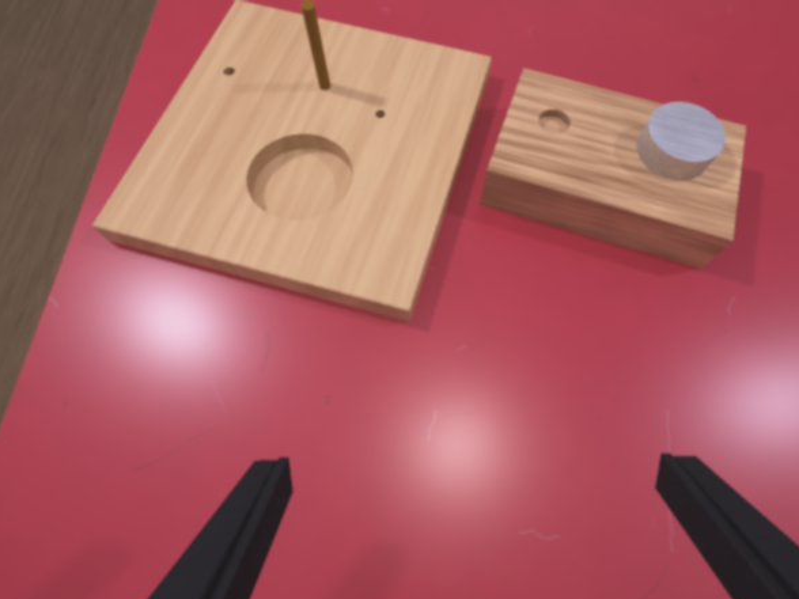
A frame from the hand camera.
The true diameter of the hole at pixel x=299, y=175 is 1.8 inches.
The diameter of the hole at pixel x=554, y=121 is 0.5 inches.
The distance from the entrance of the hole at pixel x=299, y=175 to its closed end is 0.4 inches.
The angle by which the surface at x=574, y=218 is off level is 90 deg.
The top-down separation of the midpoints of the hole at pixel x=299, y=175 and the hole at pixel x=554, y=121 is 4.4 inches.
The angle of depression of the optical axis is 65 deg.
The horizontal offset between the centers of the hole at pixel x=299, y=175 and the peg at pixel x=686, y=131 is 6.2 inches.
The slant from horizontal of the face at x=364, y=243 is 0 deg.
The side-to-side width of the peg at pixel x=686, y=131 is 1.2 inches.
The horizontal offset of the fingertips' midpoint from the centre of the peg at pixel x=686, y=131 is 6.4 inches.
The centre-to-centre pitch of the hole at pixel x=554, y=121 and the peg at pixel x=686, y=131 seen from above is 2.0 inches.
